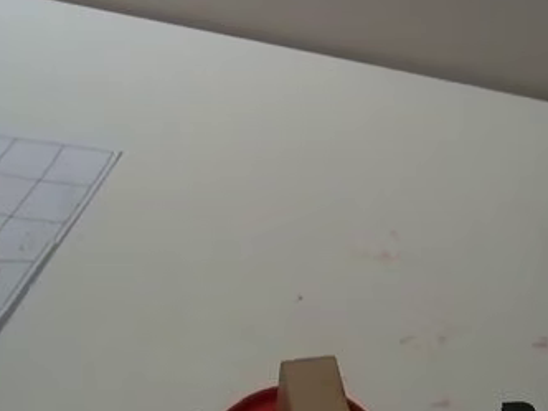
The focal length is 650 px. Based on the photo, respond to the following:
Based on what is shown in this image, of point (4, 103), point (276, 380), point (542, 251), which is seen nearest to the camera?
point (276, 380)

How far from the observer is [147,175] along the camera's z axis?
1.118 ft

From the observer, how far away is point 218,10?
1.500 feet

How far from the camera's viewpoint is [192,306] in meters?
0.272

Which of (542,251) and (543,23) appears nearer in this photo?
(542,251)

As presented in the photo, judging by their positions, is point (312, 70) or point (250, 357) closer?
point (250, 357)

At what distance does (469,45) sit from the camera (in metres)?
0.424

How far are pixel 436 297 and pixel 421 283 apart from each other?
0.011m

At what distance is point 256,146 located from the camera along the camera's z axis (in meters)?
0.366

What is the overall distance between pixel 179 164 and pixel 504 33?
0.226 metres

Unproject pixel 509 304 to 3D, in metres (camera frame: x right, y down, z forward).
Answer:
(0.107, 0.045, 0.282)

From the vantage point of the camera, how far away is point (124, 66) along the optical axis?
0.419 m

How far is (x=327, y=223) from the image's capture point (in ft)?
1.048

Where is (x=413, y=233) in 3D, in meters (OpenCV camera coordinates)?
(0.069, 0.014, 0.317)

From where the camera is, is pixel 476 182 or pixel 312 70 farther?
pixel 312 70

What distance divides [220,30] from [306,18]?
0.062 m

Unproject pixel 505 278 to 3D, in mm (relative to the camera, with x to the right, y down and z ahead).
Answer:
(109, 34, 295)

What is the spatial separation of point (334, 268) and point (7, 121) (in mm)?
199

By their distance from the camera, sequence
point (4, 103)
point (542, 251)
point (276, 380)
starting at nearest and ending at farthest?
point (276, 380) → point (542, 251) → point (4, 103)

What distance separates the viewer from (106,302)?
0.271 m

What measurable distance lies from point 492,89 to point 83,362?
1.056ft

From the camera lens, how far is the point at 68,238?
301 millimetres

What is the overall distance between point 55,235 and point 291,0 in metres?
0.229
